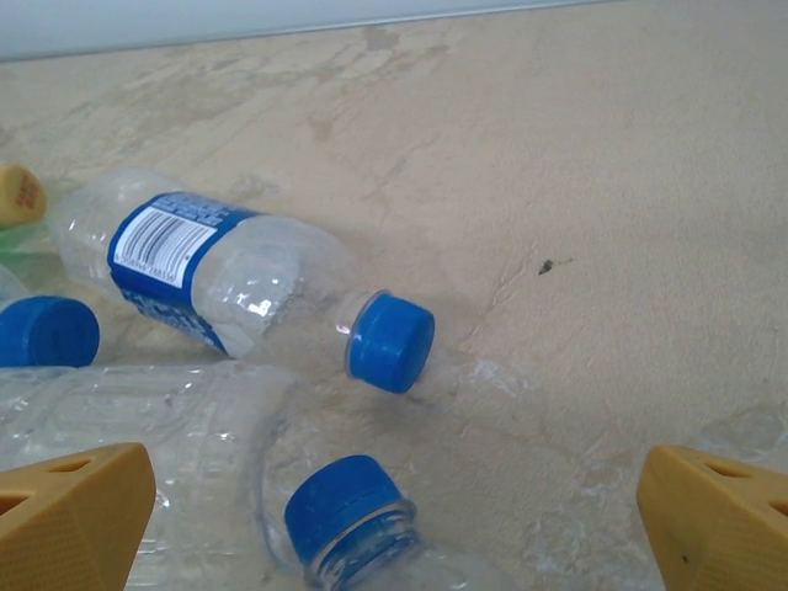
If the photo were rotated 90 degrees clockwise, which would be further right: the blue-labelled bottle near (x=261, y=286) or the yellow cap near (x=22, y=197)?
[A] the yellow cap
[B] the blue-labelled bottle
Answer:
[A]
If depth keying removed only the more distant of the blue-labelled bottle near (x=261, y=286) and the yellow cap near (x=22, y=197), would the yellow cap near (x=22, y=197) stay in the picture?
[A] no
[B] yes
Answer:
[A]
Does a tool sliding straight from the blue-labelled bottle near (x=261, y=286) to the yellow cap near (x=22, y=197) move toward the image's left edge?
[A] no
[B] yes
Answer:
[B]
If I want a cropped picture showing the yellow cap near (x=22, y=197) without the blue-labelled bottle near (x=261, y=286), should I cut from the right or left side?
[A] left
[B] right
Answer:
[B]
